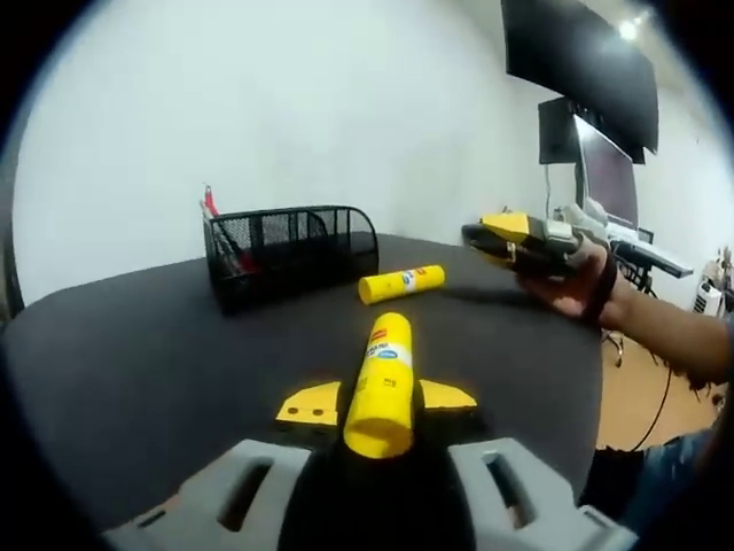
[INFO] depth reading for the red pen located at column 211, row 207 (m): 0.276
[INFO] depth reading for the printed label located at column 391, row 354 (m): 0.127
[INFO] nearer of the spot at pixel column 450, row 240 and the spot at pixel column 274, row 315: spot at pixel column 274, row 315
